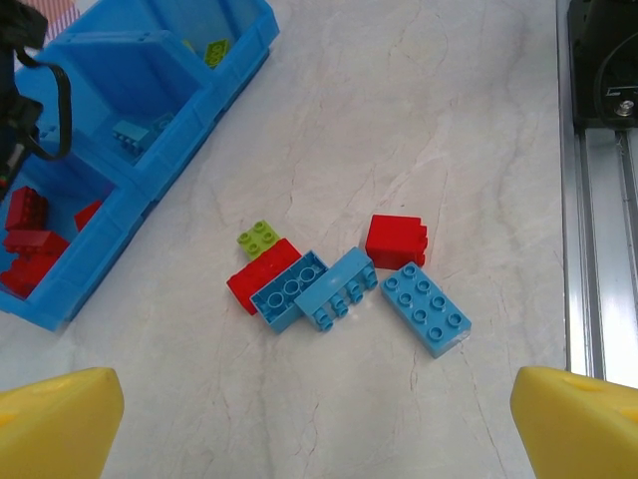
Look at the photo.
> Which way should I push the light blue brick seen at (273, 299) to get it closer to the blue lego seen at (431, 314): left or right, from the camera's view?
right
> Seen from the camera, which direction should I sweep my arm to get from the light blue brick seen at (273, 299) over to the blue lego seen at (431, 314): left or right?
right
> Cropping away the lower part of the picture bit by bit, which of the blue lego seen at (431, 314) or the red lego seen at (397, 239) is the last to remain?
the red lego
